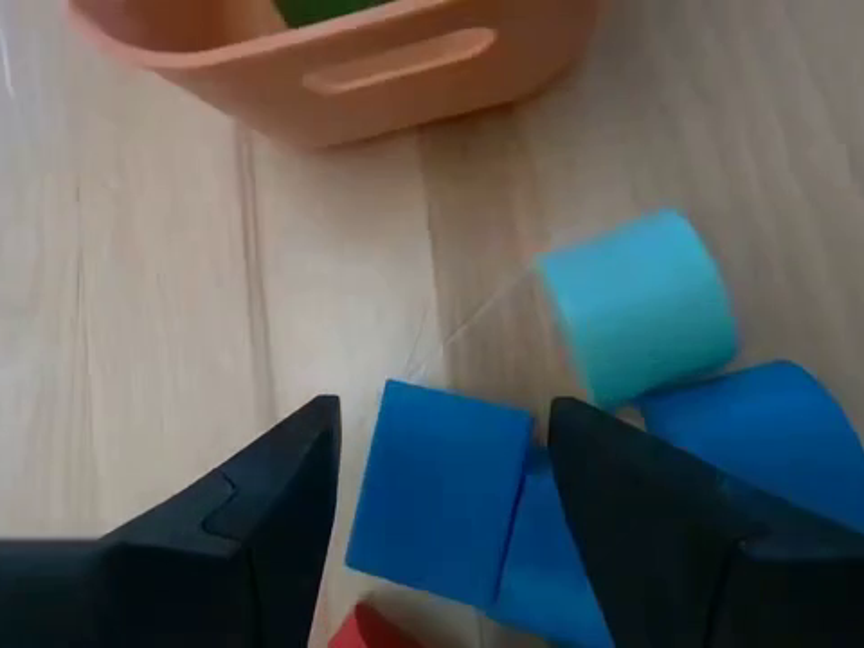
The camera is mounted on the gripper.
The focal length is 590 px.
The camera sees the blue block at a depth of 0.11m.
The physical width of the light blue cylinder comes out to 0.03m.
